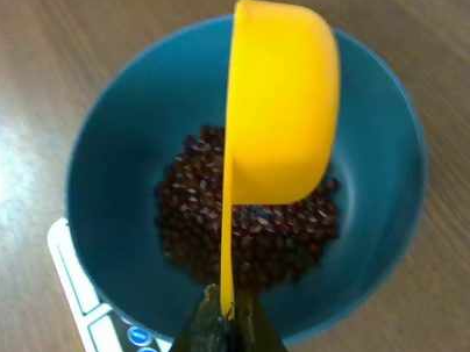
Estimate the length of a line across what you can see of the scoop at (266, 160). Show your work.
Real span ≈ 2.8 cm
Edge pixels: (225, 158), (326, 165)
Span in the image = √((326 − 225)² + (165 − 158)²) = 101 px
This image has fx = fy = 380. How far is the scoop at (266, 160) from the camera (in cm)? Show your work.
Distance = focal length × real span ÷ span in the image = 380 × 2.8 ÷ 101 = 10.5 cm
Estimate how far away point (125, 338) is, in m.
0.24
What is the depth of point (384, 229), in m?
0.17
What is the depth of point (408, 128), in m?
0.17
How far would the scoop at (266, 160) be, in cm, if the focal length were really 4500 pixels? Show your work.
Distance = focal length × real span ÷ span in the image = 4500 × 2.8 ÷ 101 = 124.8 cm
